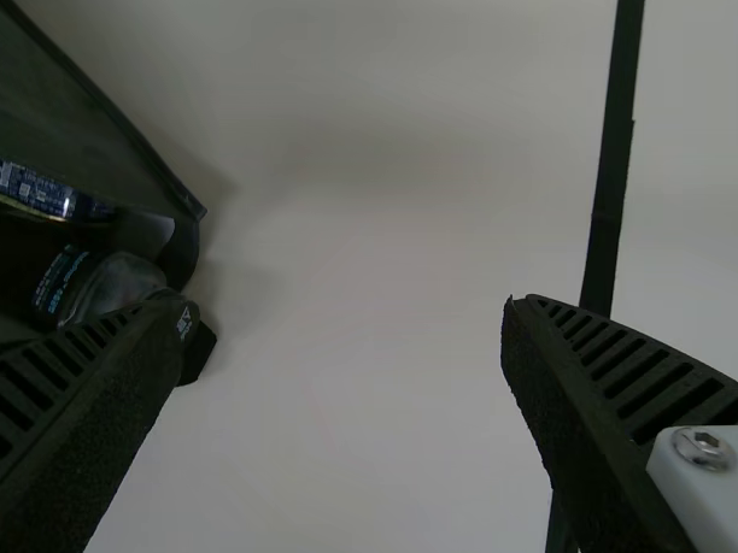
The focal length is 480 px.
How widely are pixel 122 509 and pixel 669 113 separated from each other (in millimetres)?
443

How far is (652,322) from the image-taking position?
28.5cm

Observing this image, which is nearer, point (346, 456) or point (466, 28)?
point (346, 456)

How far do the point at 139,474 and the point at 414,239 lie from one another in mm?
237

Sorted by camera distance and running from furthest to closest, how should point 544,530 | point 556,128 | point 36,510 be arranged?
point 556,128 > point 544,530 > point 36,510

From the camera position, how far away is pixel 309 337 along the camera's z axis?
31.1cm

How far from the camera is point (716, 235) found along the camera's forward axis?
11.44 inches

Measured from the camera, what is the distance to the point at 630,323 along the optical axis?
0.29 metres

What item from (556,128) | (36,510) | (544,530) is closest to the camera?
(36,510)

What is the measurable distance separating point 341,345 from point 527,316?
215 millimetres

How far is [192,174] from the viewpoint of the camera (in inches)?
13.72

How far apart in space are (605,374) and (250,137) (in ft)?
1.04

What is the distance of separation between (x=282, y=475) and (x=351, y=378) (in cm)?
7.4

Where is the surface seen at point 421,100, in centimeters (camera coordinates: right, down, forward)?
(3.7, -12.5, 33.6)

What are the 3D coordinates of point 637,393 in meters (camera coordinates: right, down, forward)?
(0.044, 0.019, 0.076)

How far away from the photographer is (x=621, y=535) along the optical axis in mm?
62

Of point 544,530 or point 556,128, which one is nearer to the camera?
point 544,530

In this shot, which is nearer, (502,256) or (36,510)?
(36,510)

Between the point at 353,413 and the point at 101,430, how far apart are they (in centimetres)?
22.9

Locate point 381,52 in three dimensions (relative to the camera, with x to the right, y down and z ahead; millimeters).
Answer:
(9, -165, 348)

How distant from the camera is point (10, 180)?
30.8 centimetres

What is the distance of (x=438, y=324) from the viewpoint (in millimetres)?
302

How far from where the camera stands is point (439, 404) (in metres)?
0.29
